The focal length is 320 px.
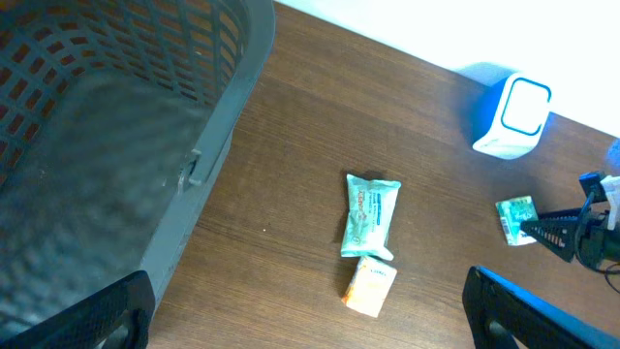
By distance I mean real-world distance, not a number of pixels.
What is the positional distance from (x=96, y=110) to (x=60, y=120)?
4.8 centimetres

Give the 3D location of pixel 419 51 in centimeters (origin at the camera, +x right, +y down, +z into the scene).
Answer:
(20.3, -23.0, 58.1)

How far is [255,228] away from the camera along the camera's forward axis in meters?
0.473

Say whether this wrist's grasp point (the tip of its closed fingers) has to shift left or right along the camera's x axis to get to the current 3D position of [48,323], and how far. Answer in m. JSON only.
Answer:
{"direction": "left", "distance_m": 0.053}

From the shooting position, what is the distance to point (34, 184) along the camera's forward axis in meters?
0.423

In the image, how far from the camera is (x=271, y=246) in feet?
1.547

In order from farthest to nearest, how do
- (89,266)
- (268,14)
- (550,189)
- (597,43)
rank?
(550,189) > (597,43) > (89,266) > (268,14)

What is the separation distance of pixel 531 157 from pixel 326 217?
41.7 centimetres

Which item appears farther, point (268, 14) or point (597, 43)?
point (597, 43)

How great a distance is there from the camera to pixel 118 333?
8.3cm

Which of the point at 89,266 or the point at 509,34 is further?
the point at 509,34

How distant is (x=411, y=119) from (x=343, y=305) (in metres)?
0.335

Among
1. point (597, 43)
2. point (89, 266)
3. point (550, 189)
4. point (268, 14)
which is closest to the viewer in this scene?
point (268, 14)

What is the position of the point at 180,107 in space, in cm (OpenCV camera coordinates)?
(-20.0, -10.5, 48.3)

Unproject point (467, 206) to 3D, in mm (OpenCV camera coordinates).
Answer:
(272, 53, 545)

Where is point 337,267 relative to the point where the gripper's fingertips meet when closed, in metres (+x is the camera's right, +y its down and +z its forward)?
(0.042, 0.106, 0.387)

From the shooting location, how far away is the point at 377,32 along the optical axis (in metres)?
0.567

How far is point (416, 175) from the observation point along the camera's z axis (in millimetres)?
539

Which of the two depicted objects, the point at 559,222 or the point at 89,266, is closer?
the point at 89,266

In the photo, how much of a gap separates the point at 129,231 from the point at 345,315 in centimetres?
33.2

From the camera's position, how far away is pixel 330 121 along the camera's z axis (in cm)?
53.3

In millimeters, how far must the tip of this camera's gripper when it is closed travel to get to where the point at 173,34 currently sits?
343

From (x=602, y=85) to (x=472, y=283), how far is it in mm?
650

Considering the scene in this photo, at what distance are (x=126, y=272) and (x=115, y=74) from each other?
29.3 cm

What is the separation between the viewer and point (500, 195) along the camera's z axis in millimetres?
561

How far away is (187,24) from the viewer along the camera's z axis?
12.46 inches

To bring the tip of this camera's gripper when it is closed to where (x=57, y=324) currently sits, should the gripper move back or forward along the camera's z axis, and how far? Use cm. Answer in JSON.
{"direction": "back", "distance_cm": 3.1}
